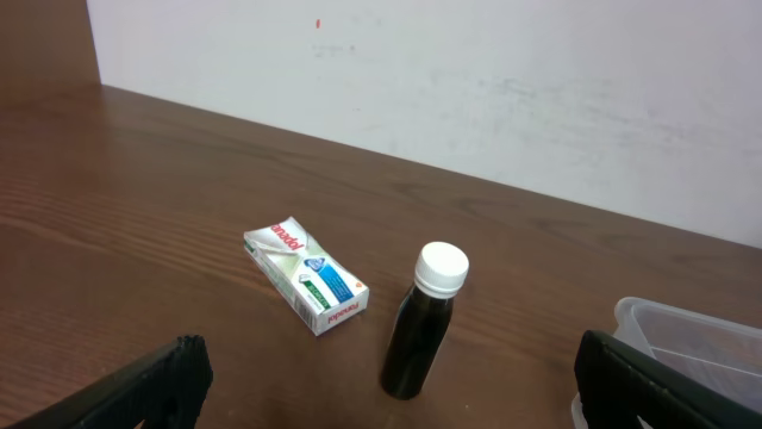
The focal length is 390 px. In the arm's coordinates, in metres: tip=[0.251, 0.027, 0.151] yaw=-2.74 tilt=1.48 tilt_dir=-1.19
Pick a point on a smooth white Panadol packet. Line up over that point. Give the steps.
Smooth white Panadol packet: at (324, 292)
Going straight down, the gripper lands: below the picture
Offset right in the picture ≈ -0.015 m
Offset up in the picture ≈ 0.157 m
Picture right, in the arm's axes = (cos(yaw), sin(yaw)) = (cos(-2.74), sin(-2.74)) = (-0.920, -0.391)
Picture up, in the arm's axes = (-sin(yaw), cos(yaw)) = (0.391, -0.920)
Move = offset right × picture right + offset up × picture up = -0.015 × (-0.920, -0.391) + 0.157 × (0.391, -0.920) = (0.075, -0.139) m
Target = tip + move = (0.251, 0.027) + (0.075, -0.139) = (0.326, -0.112) m
Length of the move = √(0.075² + (-0.139)²) = 0.158 m
Lined up before the move (within 0.02 m)? 0.158 ≥ 0.02, so no
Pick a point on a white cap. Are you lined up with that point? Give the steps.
White cap: at (443, 260)
Going straight down, the gripper lands: below the picture
Offset right in the picture ≈ 0.048 m
Offset up in the picture ≈ 0.113 m
Picture right, in the arm's axes = (cos(yaw), sin(yaw)) = (cos(-2.74), sin(-2.74)) = (-0.920, -0.391)
Picture up, in the arm's axes = (-sin(yaw), cos(yaw)) = (0.391, -0.920)
Move = offset right × picture right + offset up × picture up = 0.048 × (-0.920, -0.391) + 0.113 × (0.391, -0.920) = (0.000, -0.123) m
Target = tip + move = (0.251, 0.027) + (0.000, -0.123) = (0.251, -0.096) m
Length of the move = √(0.000² + (-0.123)²) = 0.123 m
Lined up (within 0.02 m)? 0.123 ≥ 0.02, so no
